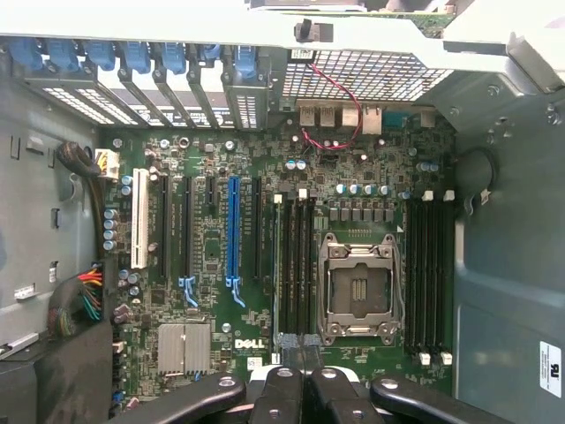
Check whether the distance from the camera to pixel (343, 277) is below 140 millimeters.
No.
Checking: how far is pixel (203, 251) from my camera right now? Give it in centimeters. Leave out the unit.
31.8
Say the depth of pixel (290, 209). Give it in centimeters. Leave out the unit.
31.9
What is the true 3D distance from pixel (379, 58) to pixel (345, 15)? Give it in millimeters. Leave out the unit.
77
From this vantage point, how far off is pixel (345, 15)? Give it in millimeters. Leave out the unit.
267
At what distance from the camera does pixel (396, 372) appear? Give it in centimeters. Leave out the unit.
32.7
